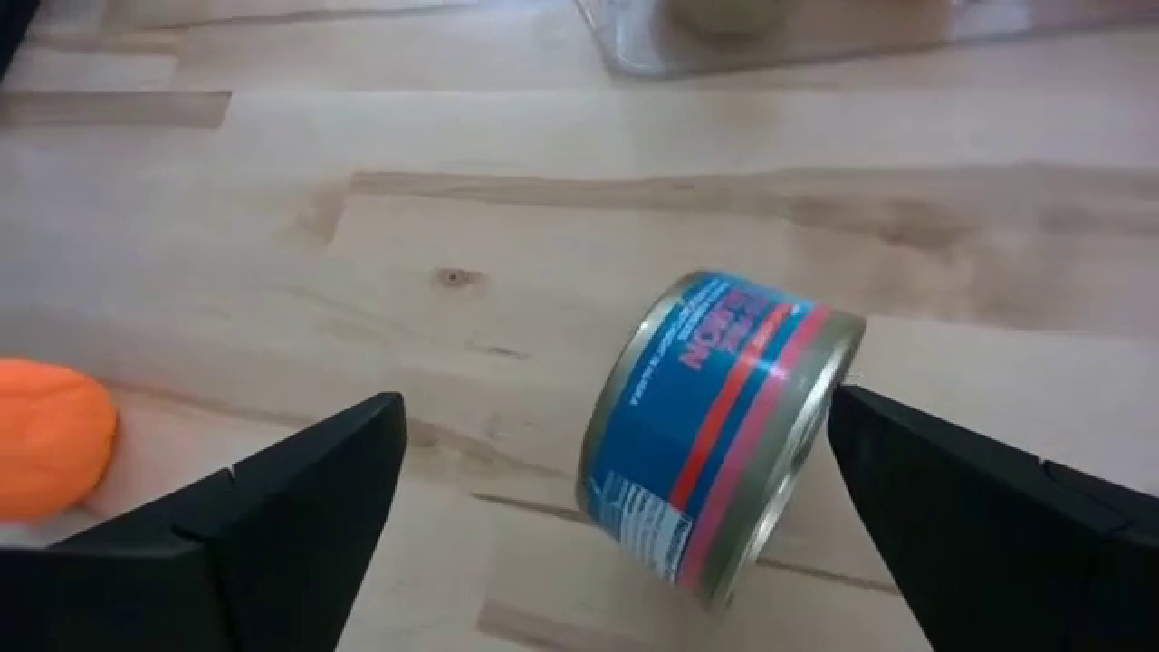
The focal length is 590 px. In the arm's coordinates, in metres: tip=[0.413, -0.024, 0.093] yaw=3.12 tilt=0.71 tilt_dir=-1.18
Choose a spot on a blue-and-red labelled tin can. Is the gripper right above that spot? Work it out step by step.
Blue-and-red labelled tin can: at (716, 435)
Going straight down, the gripper lands at: (657, 431)
Offset right in the picture ≈ 0.013 m
Offset up in the picture ≈ -0.001 m
Picture right, in the arm's axes = (cos(yaw), sin(yaw)) = (cos(3.12), sin(3.12)) = (-1.000, 0.022)
Picture up, in the arm's axes = (-sin(yaw), cos(yaw)) = (-0.022, -1.000)
Move = offset right × picture right + offset up × picture up = 0.013 × (-1.000, 0.022) + (-0.001) × (-0.022, -1.000) = (-0.013, 0.001) m
New position = tip + move = (0.413, -0.024) + (-0.013, 0.001) = (0.400, -0.023) m
Length of the move = √((-0.013)² + 0.001²) = 0.013 m
Lined up (within 0.02 m)? 0.013 < 0.02, so yes
